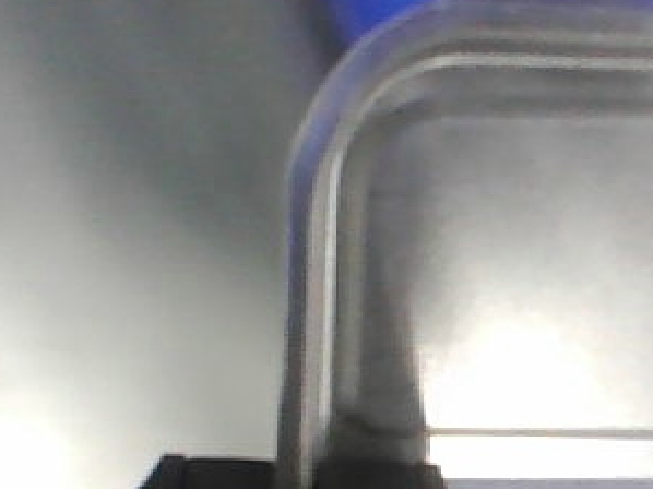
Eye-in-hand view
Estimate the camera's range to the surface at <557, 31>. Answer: about 11.7 cm
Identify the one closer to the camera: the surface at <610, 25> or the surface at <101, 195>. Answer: the surface at <610, 25>
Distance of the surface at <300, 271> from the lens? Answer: about 11.8 cm
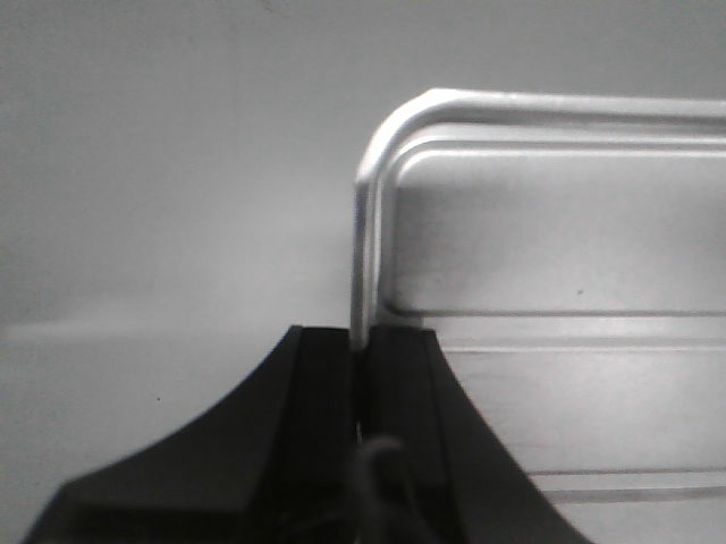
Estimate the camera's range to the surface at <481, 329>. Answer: about 12.9 cm
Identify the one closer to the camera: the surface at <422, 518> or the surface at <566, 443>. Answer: the surface at <422, 518>
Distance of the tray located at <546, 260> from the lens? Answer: about 12.6 cm
